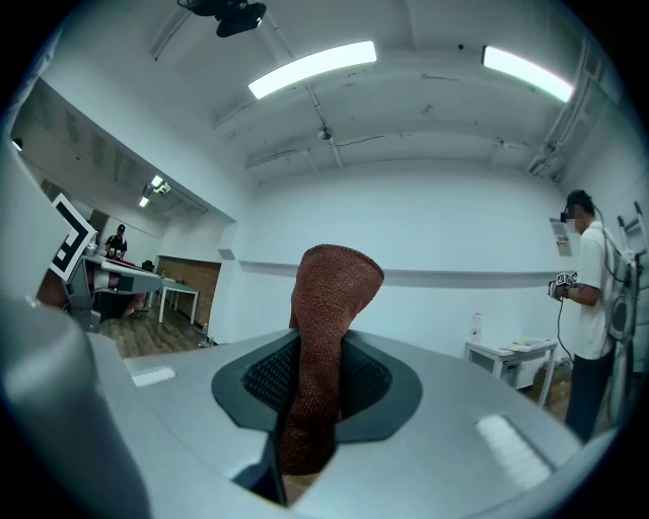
What's the depth to the surface at 418,241?

1.39m

What's the depth of the surface at 262,206 in this frame?

2.35m

How far is the surface at 434,153 located from the surface at 262,206?

2.63m

